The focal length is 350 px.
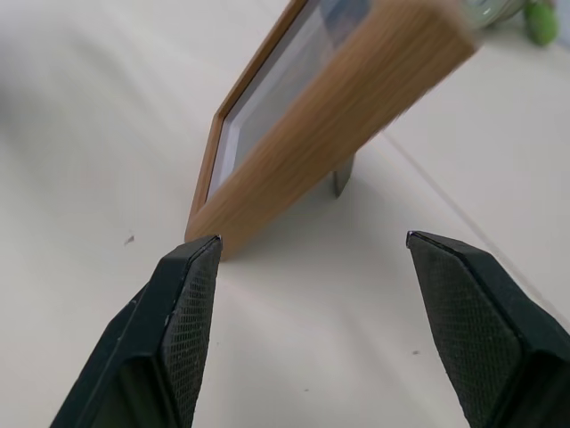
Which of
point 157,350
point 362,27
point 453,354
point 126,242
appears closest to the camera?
point 157,350

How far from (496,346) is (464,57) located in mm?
77

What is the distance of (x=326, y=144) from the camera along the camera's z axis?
125 mm

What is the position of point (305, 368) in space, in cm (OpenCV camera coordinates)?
(1.2, 7.7, 17.3)

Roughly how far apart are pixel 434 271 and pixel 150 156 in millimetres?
210

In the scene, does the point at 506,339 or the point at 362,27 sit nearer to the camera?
the point at 506,339

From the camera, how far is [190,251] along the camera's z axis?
0.267 feet

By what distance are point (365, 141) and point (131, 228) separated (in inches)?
5.92

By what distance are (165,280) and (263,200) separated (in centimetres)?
8.7

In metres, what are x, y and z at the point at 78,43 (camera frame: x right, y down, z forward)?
(-0.176, -0.148, 0.299)

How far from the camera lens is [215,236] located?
0.102m

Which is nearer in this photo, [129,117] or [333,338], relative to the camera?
[333,338]

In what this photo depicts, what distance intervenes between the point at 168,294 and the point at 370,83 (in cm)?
8.3

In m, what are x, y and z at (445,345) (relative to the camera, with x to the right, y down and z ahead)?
(0.039, 0.031, 0.082)

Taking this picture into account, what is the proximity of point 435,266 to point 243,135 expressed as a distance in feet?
0.508

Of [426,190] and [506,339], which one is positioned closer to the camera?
[506,339]

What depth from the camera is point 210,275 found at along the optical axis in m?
0.090

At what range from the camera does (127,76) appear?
0.287 meters

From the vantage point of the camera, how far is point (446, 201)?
0.907 feet

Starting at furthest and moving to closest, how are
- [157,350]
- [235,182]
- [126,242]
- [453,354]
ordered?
[126,242]
[235,182]
[453,354]
[157,350]

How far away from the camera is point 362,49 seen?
102 millimetres

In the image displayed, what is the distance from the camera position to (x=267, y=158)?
13.8 cm

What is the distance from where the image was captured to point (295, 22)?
0.206m
